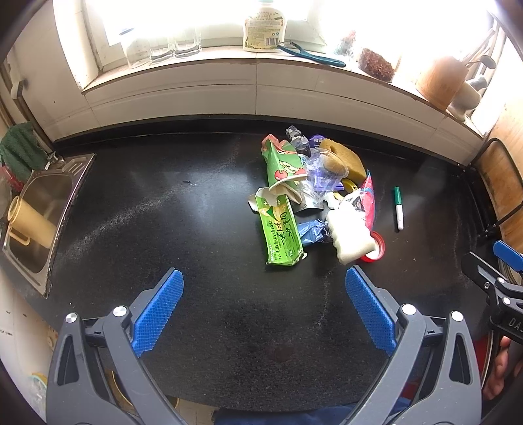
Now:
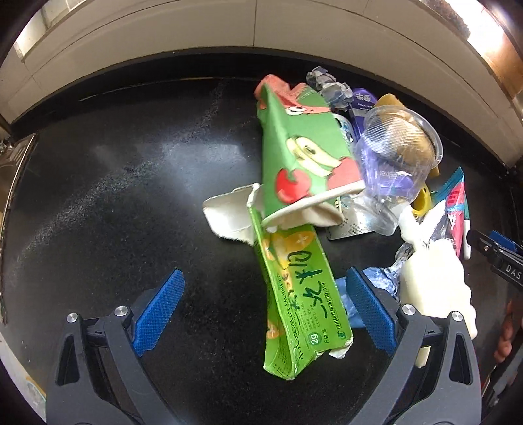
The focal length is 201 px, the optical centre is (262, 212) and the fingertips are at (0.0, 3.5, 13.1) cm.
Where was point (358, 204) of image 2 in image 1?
[307, 193]
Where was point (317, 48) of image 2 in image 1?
[291, 114]
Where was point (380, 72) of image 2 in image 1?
[330, 121]
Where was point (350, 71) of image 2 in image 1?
[312, 125]
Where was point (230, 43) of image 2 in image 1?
[242, 113]
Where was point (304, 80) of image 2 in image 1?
[285, 136]
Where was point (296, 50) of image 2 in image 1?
[279, 115]
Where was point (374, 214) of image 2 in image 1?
[315, 199]
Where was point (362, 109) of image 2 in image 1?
[315, 148]
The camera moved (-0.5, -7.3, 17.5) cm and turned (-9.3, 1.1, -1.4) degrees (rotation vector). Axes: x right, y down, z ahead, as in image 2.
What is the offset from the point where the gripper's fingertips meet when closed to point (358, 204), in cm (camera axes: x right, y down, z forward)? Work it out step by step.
Same point in image 1: (307, 193)
Lens distortion: too large to triangulate
Estimated depth ≈ 14.5 cm
Right of the camera ≈ 7.5 cm
Down from the camera ≈ -0.6 cm
Offset = (right, down, depth) - fingertips = (7.5, -0.6, 14.5) - (0.0, 3.5, 13.1) = (7.5, -4.1, 1.4) cm
Between the fingers? no
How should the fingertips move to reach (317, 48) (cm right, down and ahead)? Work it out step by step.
Same point in image 1: (291, 114)
Lens distortion: too large to triangulate
Estimated depth ≈ 17.0 cm
Right of the camera ≈ 6.5 cm
Down from the camera ≈ -19.0 cm
Offset = (right, down, depth) - fingertips = (6.5, -19.0, 17.0) - (0.0, 3.5, 13.1) = (6.5, -22.5, 3.9) cm
Between the fingers? no
